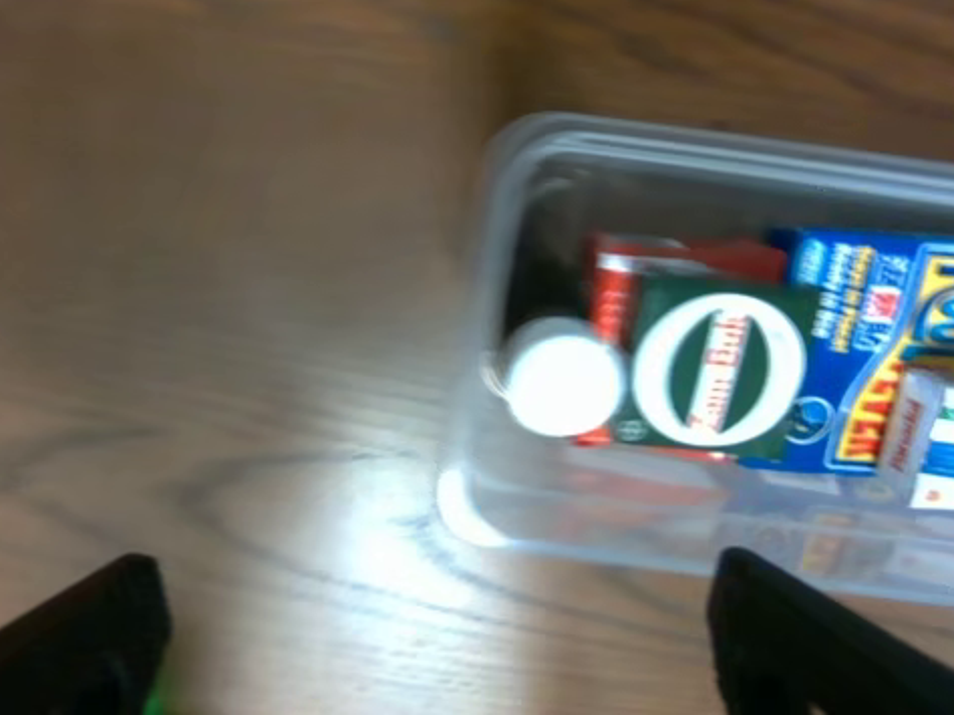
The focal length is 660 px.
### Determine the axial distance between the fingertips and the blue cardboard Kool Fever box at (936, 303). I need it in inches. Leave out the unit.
6.3

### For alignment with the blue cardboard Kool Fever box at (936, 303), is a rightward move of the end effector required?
yes

